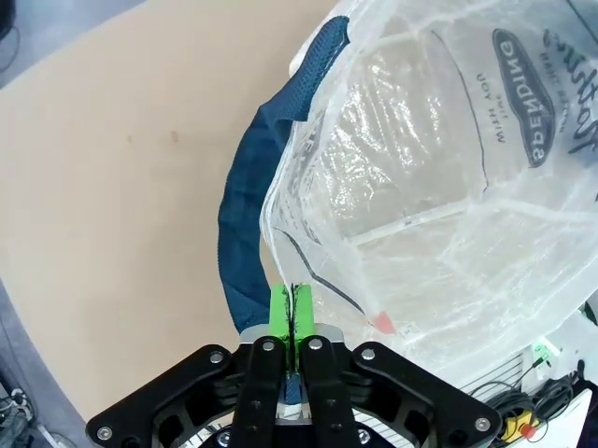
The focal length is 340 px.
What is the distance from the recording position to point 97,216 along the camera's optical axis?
390mm

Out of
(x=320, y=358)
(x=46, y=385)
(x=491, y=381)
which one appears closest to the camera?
(x=320, y=358)

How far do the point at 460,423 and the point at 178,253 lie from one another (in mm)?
389

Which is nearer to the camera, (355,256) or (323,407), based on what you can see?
(323,407)

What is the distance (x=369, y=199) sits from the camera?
407mm

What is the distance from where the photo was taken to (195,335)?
43.4 centimetres

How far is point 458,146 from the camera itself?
381mm

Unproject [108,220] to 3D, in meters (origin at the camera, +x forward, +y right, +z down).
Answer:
(0.393, -0.246, -0.010)

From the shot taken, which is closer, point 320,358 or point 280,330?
point 320,358

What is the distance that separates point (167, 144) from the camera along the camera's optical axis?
1.246ft

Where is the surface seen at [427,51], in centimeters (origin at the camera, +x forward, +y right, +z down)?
(34.5, 15.3, -21.0)

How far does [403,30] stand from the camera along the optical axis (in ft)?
1.11

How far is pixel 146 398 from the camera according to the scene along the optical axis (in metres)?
0.08

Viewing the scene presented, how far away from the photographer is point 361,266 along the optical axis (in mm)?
414

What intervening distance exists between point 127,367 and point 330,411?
1.566 feet

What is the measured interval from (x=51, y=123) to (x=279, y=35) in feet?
1.07

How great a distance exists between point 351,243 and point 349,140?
4.95 inches

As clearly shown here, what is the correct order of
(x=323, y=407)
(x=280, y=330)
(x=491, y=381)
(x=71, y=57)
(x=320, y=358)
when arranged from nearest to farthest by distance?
1. (x=323, y=407)
2. (x=320, y=358)
3. (x=280, y=330)
4. (x=71, y=57)
5. (x=491, y=381)

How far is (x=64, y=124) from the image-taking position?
36.0 centimetres

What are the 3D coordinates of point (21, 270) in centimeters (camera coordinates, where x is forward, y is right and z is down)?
(39.5, -42.8, 6.5)

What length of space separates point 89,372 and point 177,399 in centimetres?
50.0

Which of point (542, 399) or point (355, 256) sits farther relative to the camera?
point (542, 399)

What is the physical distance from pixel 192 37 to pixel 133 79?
0.09 meters
